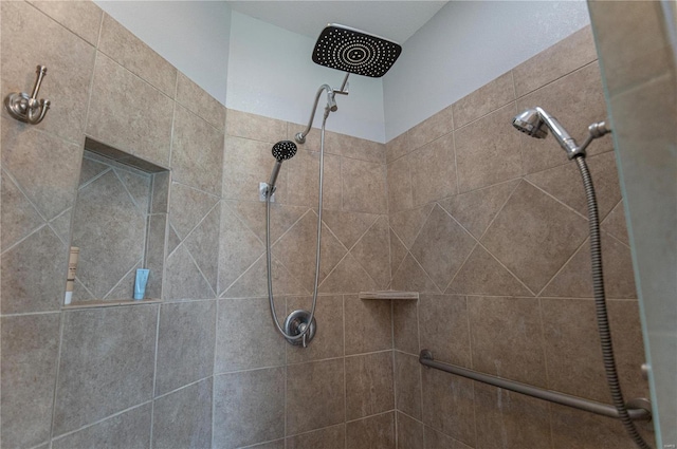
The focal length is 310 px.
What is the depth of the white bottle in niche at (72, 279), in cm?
77.3
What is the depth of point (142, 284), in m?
0.987
